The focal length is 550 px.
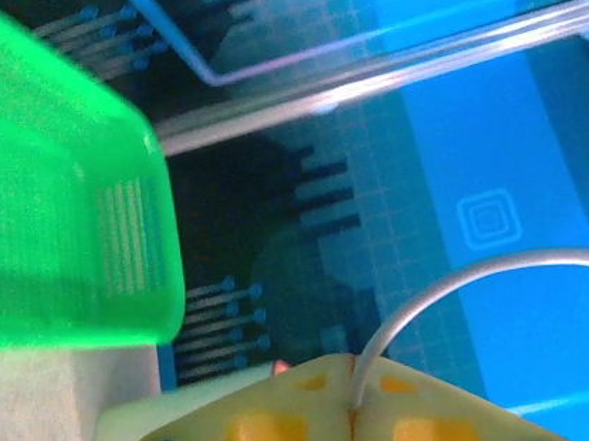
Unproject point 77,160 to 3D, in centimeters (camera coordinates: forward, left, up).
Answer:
(66.9, 25.4, 7.1)

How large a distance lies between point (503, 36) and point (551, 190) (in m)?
0.24

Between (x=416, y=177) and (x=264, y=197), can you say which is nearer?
(x=416, y=177)

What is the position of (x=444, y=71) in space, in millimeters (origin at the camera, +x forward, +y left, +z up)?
(801, -226, 224)

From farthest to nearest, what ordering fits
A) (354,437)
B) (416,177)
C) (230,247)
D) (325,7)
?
(230,247) → (416,177) → (325,7) → (354,437)

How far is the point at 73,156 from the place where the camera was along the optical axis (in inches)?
26.04

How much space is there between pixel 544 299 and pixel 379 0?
442 millimetres

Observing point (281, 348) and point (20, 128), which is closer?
point (20, 128)

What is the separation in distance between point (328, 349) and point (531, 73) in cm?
49.0

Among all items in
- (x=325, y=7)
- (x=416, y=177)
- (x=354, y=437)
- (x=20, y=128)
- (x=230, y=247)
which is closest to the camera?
(x=354, y=437)

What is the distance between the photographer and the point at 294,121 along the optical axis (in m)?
0.86

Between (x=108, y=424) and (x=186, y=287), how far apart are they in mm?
269

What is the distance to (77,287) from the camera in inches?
24.55

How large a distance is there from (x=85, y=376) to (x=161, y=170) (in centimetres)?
24.3

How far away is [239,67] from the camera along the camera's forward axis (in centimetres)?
78.0

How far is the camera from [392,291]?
75.8cm

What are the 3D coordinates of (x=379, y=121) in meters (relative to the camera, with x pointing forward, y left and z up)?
(0.818, -0.129, 0.150)

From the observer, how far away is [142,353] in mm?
733

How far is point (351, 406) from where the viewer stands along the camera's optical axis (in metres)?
0.07

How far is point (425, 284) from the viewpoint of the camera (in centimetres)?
74.7

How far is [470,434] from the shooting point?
6.8cm

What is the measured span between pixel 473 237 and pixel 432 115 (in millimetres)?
191
